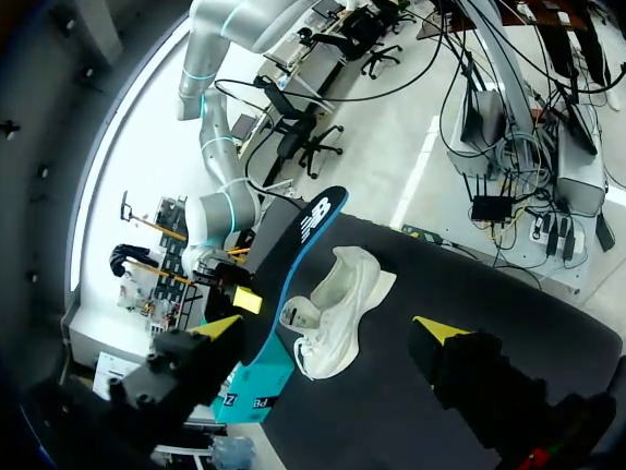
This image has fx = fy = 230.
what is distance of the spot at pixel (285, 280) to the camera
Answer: 0.24 m
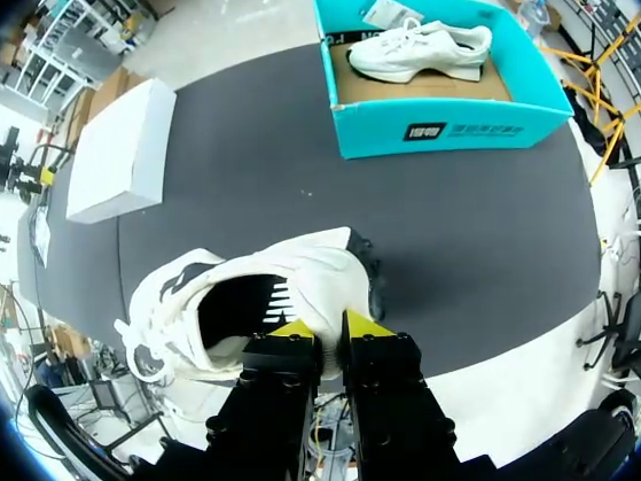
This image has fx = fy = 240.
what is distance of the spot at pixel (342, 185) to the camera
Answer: 0.39 m
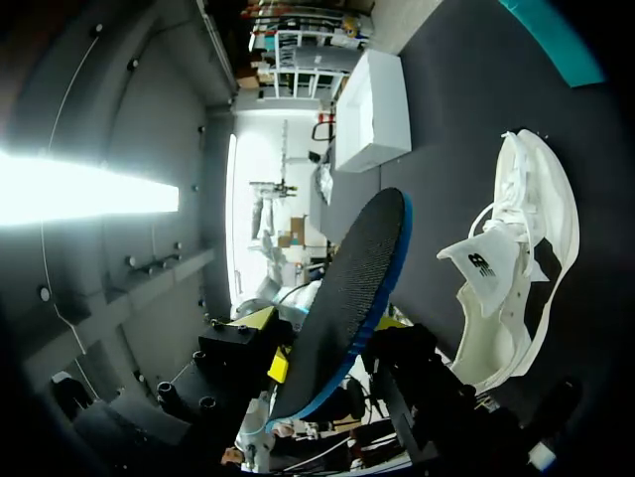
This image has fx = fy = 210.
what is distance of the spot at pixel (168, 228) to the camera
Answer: 3.05 m
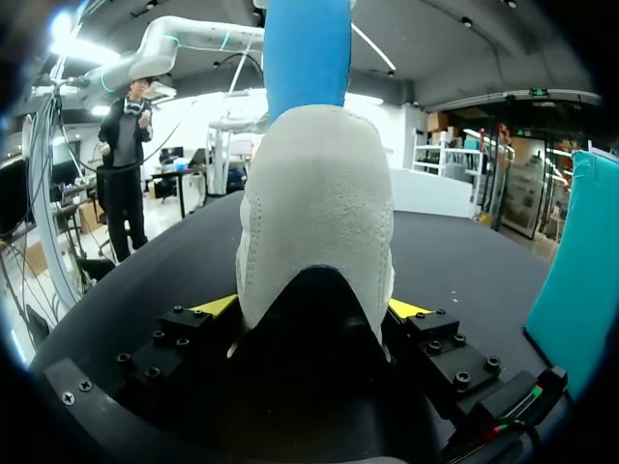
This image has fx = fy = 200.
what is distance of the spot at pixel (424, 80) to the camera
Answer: 3.32 m
